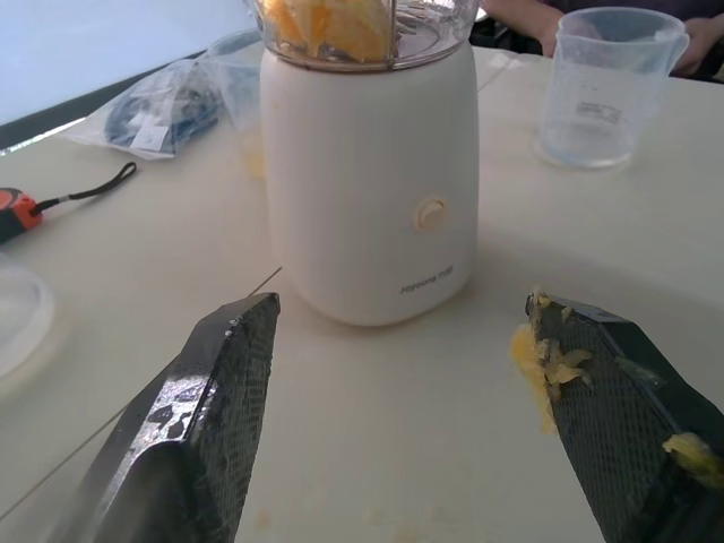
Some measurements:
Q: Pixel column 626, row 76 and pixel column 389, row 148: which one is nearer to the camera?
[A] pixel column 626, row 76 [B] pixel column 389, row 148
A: B
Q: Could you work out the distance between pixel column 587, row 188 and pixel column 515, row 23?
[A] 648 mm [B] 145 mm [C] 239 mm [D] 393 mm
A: A
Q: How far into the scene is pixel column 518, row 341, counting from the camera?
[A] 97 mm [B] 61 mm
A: A
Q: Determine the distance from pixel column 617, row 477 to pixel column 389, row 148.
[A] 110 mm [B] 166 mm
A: B
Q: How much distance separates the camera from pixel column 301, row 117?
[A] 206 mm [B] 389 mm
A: A
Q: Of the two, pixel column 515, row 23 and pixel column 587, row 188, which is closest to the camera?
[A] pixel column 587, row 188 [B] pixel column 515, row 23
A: A
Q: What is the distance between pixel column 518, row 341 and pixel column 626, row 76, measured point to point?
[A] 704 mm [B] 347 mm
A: B
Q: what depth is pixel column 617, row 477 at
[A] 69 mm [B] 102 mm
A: A
